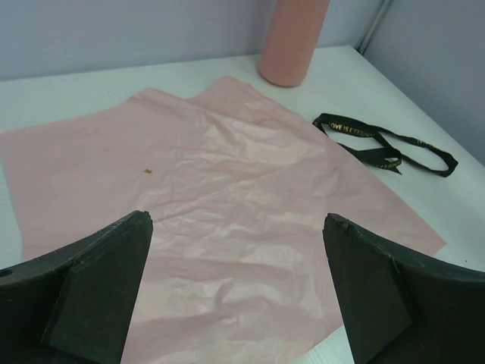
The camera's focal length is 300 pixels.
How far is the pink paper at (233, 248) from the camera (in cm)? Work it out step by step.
True span ≈ 53.5 cm
Edge pixels: (104, 110), (319, 341)
Apparent span = √((319 − 104)² + (341 − 110)²) = 316 px
Distance = focal length × true span ÷ apparent span = 300 × 53.5 ÷ 316 = 50.8 cm
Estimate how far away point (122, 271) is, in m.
0.113
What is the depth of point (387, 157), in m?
0.636
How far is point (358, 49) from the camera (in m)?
0.967
